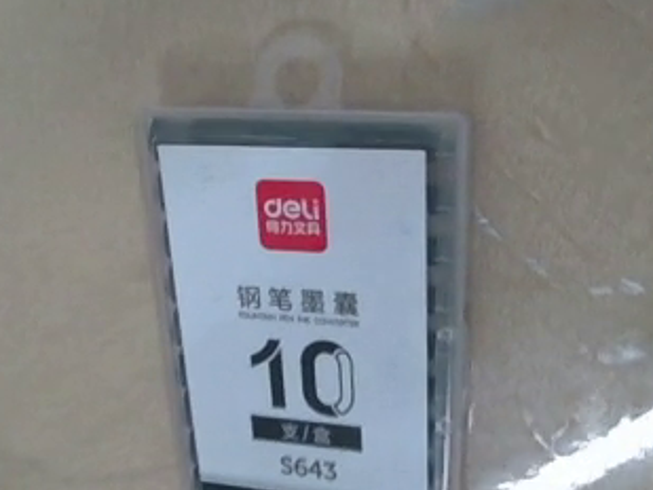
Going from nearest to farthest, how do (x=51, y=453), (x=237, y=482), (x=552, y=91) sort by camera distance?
(x=552, y=91), (x=237, y=482), (x=51, y=453)

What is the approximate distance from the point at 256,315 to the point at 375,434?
0.03 m

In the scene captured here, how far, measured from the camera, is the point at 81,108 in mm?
155

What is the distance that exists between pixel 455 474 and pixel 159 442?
64 millimetres

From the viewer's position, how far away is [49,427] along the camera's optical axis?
0.18m

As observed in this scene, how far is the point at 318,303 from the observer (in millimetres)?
139

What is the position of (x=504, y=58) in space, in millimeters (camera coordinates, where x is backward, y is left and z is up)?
(-129, -27, 28)

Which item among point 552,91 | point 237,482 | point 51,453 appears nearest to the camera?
point 552,91

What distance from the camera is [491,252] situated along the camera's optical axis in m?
0.14

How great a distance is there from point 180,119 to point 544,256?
2.51 inches

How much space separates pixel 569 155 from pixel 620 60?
0.052 ft

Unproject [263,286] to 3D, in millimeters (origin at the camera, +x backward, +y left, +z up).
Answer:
(-142, 11, -7)

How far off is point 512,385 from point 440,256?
0.03 metres

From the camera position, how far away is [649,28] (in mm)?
121

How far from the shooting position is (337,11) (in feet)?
0.44

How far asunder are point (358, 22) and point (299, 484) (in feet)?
0.27

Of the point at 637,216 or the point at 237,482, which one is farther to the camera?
the point at 237,482

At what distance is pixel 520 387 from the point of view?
0.14 meters

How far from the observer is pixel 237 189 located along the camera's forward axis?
0.14 meters

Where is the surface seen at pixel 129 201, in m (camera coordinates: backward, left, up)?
(-0.158, 0.036, 0.008)

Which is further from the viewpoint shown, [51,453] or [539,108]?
[51,453]

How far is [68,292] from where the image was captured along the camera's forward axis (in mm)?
169

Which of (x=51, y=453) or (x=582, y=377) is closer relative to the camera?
(x=582, y=377)
